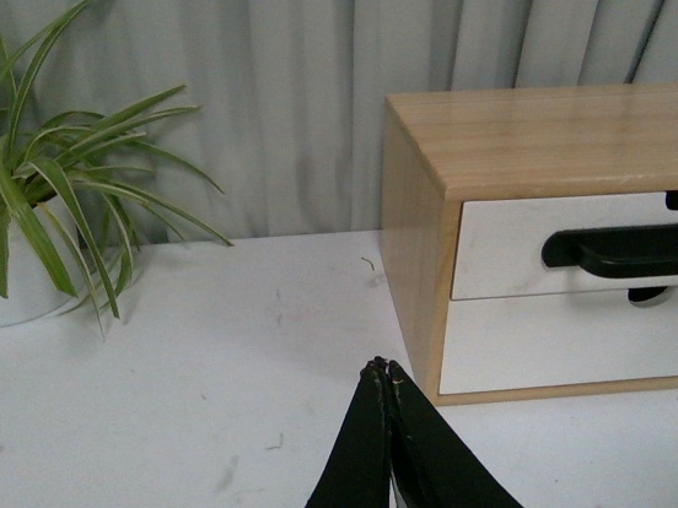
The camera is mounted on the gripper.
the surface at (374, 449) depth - 73 mm.
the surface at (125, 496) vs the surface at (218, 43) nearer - The surface at (125, 496).
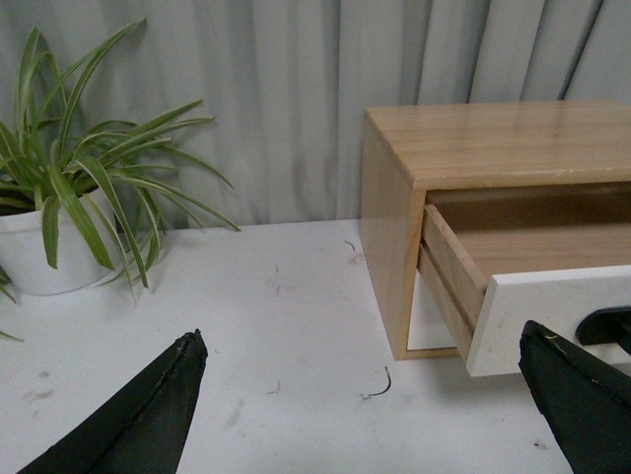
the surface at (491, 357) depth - 245 mm.
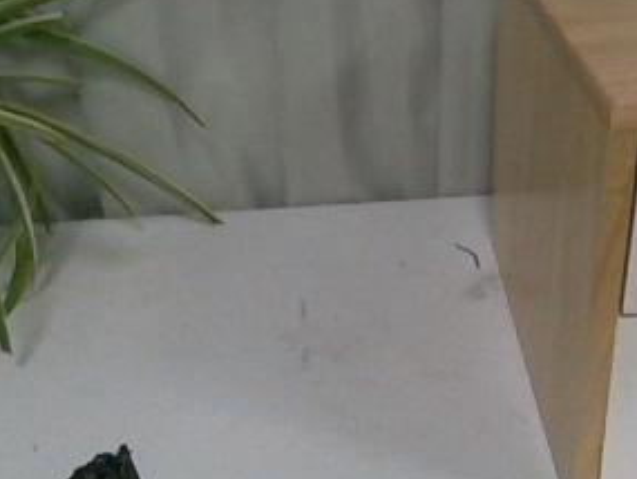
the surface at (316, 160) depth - 667 mm.
